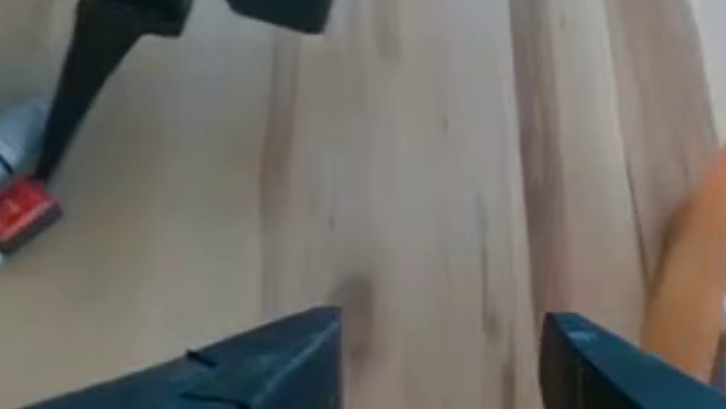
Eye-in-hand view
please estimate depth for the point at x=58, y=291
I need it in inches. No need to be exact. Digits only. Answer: 10
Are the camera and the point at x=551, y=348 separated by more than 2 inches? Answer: Yes
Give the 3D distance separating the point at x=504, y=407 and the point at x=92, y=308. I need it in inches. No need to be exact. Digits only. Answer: 5
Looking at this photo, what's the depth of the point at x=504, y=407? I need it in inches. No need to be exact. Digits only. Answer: 10
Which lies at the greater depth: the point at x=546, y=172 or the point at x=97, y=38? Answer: point at x=546, y=172
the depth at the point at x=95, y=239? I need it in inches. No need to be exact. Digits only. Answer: 10
